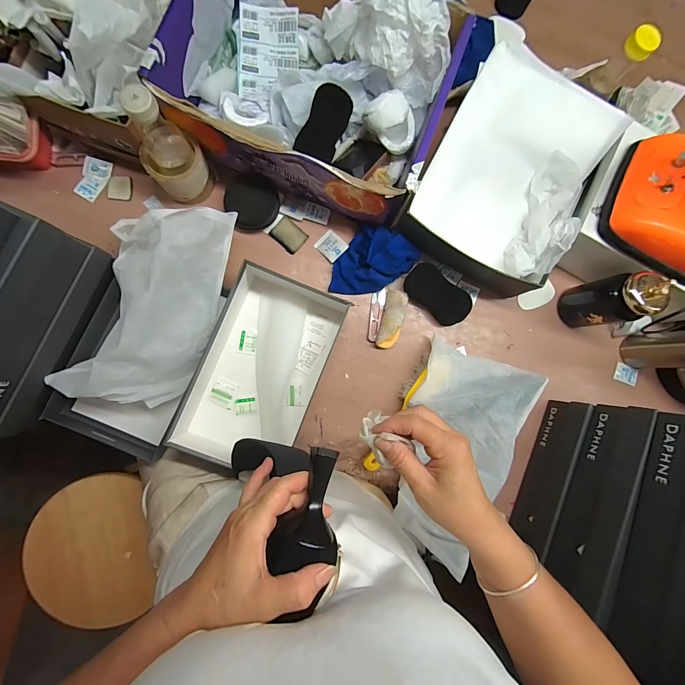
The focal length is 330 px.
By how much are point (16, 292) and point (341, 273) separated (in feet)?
1.44

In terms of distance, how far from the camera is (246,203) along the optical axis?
56.3 cm

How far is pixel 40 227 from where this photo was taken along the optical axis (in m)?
0.39

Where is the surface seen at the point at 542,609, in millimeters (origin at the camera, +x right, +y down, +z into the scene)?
(171, 228, 278)

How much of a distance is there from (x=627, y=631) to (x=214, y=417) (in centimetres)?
60.2

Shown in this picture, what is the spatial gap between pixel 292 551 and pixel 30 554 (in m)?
0.66

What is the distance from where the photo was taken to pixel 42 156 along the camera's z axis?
55.7 centimetres

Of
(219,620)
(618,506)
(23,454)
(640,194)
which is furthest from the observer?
(23,454)

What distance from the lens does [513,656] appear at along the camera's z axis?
310 mm

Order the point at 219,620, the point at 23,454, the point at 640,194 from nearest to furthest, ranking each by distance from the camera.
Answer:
1. the point at 219,620
2. the point at 640,194
3. the point at 23,454

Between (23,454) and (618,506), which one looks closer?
(618,506)

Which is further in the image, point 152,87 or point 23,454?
point 23,454

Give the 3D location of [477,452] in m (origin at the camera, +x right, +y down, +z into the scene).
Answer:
(0.206, 0.168, 0.496)

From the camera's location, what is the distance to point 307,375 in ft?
1.89

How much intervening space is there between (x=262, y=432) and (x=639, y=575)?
1.729ft

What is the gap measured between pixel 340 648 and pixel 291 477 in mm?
120

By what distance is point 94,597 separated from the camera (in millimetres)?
602

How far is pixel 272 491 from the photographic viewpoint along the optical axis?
275 millimetres

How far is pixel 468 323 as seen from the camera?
2.016 ft

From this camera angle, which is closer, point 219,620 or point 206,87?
point 219,620

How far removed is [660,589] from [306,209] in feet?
2.29

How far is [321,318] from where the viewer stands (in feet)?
1.93

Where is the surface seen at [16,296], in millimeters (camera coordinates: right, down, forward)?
(-393, -55, 391)
